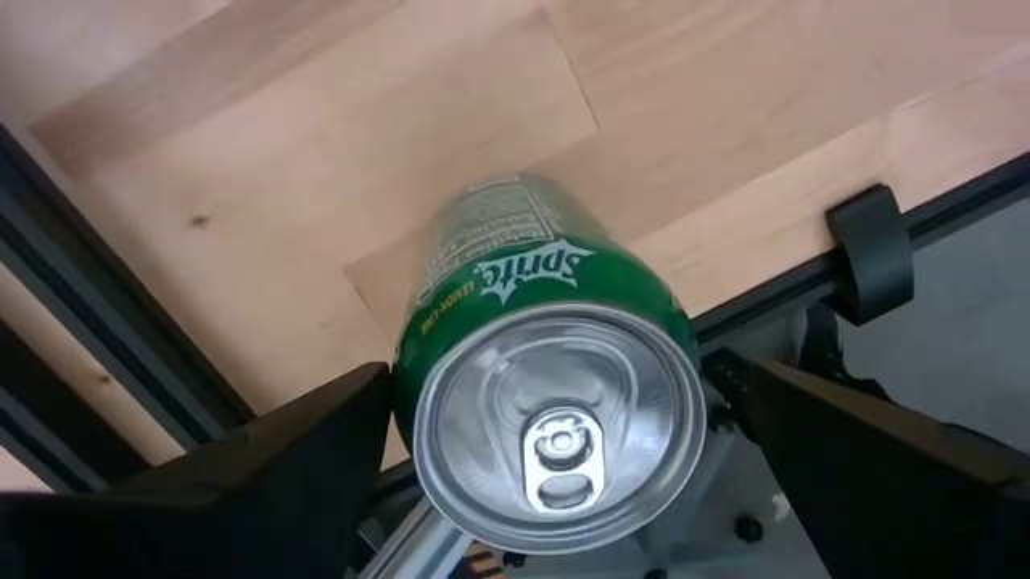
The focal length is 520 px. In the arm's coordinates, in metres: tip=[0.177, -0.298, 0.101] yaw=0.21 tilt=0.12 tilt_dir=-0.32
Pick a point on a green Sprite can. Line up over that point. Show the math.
Green Sprite can: pixel (547, 354)
Going straight down, the gripper lands at: (567, 385)
Offset right in the image ≈ -0.006 m
Offset up in the image ≈ 0.015 m
Image right, in the arm's axes = (cos(yaw), sin(yaw)) = (cos(0.21), sin(0.21)) = (0.978, 0.208)
Image up, in the arm's axes = (-sin(yaw), cos(yaw)) = (-0.208, 0.978)
Move = offset right · image right + offset up · image up = -0.006 · (0.978, 0.208) + 0.015 · (-0.208, 0.978) = (-0.009, 0.013) m
Target = tip + move = (0.177, -0.298) + (-0.009, 0.013) = (0.168, -0.285) m
Distance to move = √((-0.009)² + 0.013²) = 0.016 m
Lined up already (within 0.02 m)? 0.016 < 0.02, so yes
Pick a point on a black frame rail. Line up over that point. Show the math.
Black frame rail: pixel (966, 205)
Going straight down, the gripper lands at: (567, 385)
Offset right in the image ≈ 0.191 m
Offset up in the image ≈ 0.007 m
Image right, in the arm's axes = (cos(yaw), sin(yaw)) = (cos(0.21), sin(0.21)) = (0.978, 0.208)
Image up, in the arm's axes = (-sin(yaw), cos(yaw)) = (-0.208, 0.978)
Move = offset right · image right + offset up · image up = 0.191 · (0.978, 0.208) + 0.007 · (-0.208, 0.978) = (0.185, 0.047) m
Target = tip + move = (0.177, -0.298) + (0.185, 0.047) = (0.362, -0.251) m
Distance to move = √(0.185² + 0.047²) = 0.191 m
Lined up already (within 0.02 m)? 0.191 ≥ 0.02, so no
